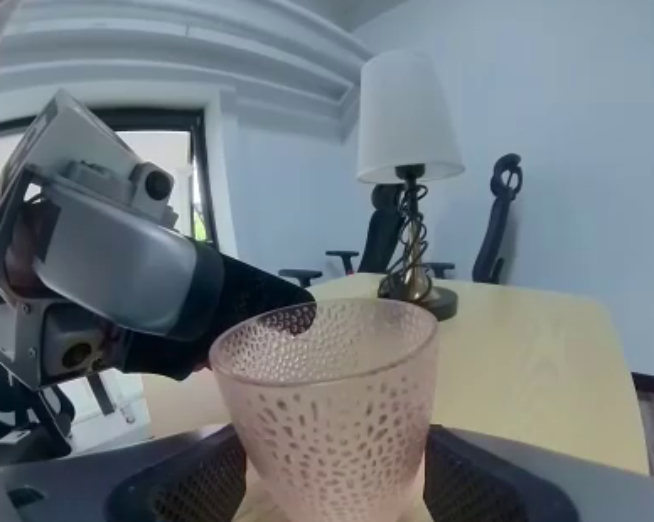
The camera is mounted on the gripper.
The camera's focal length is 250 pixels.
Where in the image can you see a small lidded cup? no small lidded cup in view
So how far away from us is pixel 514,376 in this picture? roughly 18.6 cm
